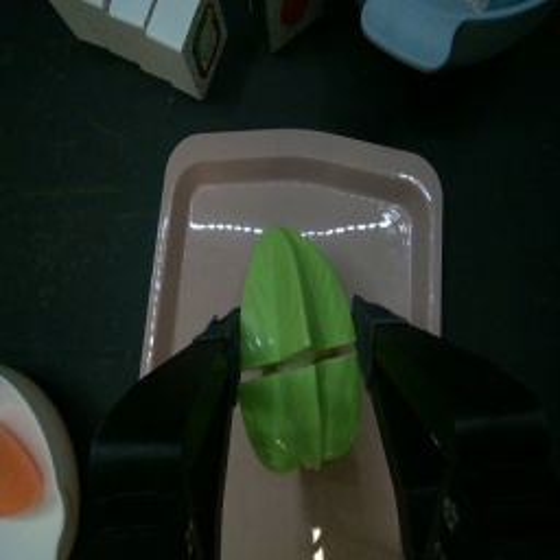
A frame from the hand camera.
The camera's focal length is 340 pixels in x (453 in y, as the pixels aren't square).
what is distance of point (412, 160) to the camera
[centimetres] Just the number.
Answer:
17.9
Is it the case that the salmon-pink plate seen at (197, 197) is closer to the camera than point (103, 526)? (yes/no)
Answer:
No.
How far is point (197, 294) from where the picture was taken? [centimetres] Just the number.
Answer:
19.0
distance from camera to point (18, 167)? [centimetres] Just the number.
Answer:
21.3
Estimate the true distance between the salmon-pink plate seen at (197, 197) and point (64, 239). [centimetres] Just the number.
Answer:
8.4
What's the distance between point (18, 167) and point (103, 526)? [centimetres] Just the number.
Answer:
21.4
